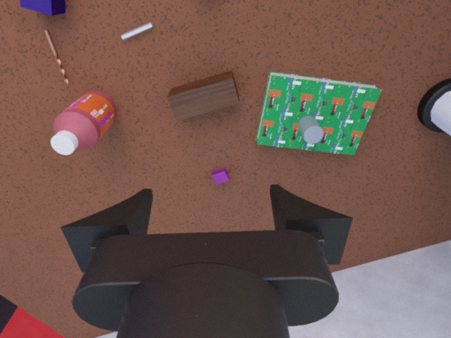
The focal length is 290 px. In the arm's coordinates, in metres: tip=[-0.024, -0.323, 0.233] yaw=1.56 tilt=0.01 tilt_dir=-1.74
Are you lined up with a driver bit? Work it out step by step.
Driver bit: at (137, 31)
Going straight down, the gripper lands at: (219, 63)
Offset right in the image: about -0.119 m
Offset up in the image: about 0.051 m
Image right, in the arm's axes = (cos(yaw), sin(yaw)) = (cos(1.56), sin(1.56)) = (0.011, 1.000)
Image up, in the arm's axes = (-sin(yaw), cos(yaw)) = (-1.000, 0.011)
Move = offset right * image right + offset up * image up = -0.119 * (0.011, 1.000) + 0.051 * (-1.000, 0.011) = (-0.052, -0.118) m
Target = tip + move = (-0.024, -0.323) + (-0.052, -0.118) = (-0.076, -0.441) m
Distance to move = sqrt((-0.052)^2 + (-0.118)^2) = 0.129 m
Lined up (within 0.02 m)? 0.129 >= 0.02, so no
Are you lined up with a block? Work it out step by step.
Block: at (204, 96)
Going straight down, the gripper lands at: (219, 63)
Offset right in the image: about -0.026 m
Offset up in the image: about -0.036 m
Image right, in the arm's axes = (cos(yaw), sin(yaw)) = (cos(1.56), sin(1.56)) = (0.011, 1.000)
Image up, in the arm's axes = (-sin(yaw), cos(yaw)) = (-1.000, 0.011)
Move = offset right * image right + offset up * image up = -0.026 * (0.011, 1.000) + (-0.036) * (-1.000, 0.011) = (0.036, -0.026) m
Target = tip + move = (-0.024, -0.323) + (0.036, -0.026) = (0.012, -0.349) m
Distance to move = sqrt(0.036^2 + (-0.026)^2) = 0.044 m
Lined up (within 0.02 m)? 0.044 >= 0.02, so no
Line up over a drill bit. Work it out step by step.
Drill bit: at (56, 54)
Going straight down, the gripper lands at: (219, 63)
Offset right in the image: about -0.251 m
Offset up in the image: about 0.022 m
Image right, in the arm's axes = (cos(yaw), sin(yaw)) = (cos(1.56), sin(1.56)) = (0.011, 1.000)
Image up, in the arm's axes = (-sin(yaw), cos(yaw)) = (-1.000, 0.011)
Move = offset right * image right + offset up * image up = -0.251 * (0.011, 1.000) + 0.022 * (-1.000, 0.011) = (-0.025, -0.251) m
Target = tip + move = (-0.024, -0.323) + (-0.025, -0.251) = (-0.049, -0.574) m
Distance to move = sqrt((-0.025)^2 + (-0.251)^2) = 0.252 m
Lined up already (within 0.02 m)? 0.252 >= 0.02, so no
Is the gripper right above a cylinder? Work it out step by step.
Cylinder: at (310, 129)
Going straight down, the gripper lands at: (219, 63)
Offset right in the image: about 0.138 m
Offset up in the image: about -0.088 m
Image right, in the arm's axes = (cos(yaw), sin(yaw)) = (cos(1.56), sin(1.56)) = (0.011, 1.000)
Image up, in the arm's axes = (-sin(yaw), cos(yaw)) = (-1.000, 0.011)
Move = offset right * image right + offset up * image up = 0.138 * (0.011, 1.000) + (-0.088) * (-1.000, 0.011) = (0.090, 0.137) m
Target = tip + move = (-0.024, -0.323) + (0.090, 0.137) = (0.066, -0.186) m
Distance to move = sqrt(0.090^2 + 0.137^2) = 0.164 m
Lined up (within 0.02 m)? 0.164 >= 0.02, so no
